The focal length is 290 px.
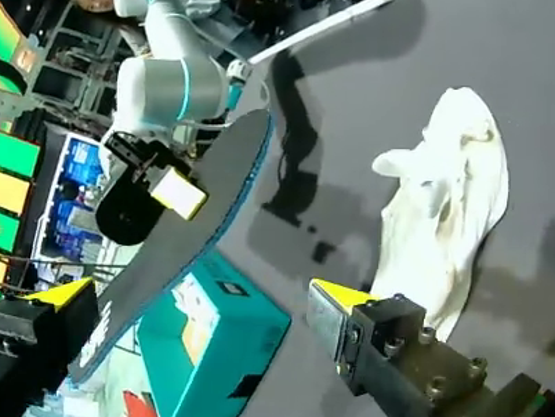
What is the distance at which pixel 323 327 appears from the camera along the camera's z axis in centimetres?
9.9

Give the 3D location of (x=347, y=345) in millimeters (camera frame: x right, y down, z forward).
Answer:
(24, 43, 83)

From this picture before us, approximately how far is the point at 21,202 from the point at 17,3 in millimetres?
4274

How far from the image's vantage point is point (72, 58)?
1.59 metres

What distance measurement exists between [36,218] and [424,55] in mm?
7058

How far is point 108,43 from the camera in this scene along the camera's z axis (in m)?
1.73

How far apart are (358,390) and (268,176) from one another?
609 millimetres

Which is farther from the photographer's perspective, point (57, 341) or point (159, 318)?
point (159, 318)

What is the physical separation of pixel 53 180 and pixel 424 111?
6.71m

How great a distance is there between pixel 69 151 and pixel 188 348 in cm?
607.5

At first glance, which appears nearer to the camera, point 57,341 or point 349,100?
point 57,341

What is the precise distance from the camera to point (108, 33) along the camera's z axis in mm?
1700

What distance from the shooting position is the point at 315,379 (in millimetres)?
391

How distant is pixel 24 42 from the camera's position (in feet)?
10.77

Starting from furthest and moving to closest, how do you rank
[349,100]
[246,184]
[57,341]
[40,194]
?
[40,194] > [349,100] > [246,184] > [57,341]

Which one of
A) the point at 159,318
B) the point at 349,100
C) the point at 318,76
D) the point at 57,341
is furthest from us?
the point at 159,318

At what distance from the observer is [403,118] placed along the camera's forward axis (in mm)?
398

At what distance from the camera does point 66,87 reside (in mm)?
1651

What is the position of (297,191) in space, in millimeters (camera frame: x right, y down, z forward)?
(39, -33, 567)

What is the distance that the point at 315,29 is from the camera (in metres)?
0.66

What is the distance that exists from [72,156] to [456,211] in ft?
21.57

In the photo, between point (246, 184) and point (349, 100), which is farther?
point (349, 100)

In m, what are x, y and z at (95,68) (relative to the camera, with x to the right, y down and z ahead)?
(-1.362, -1.080, 1.740)
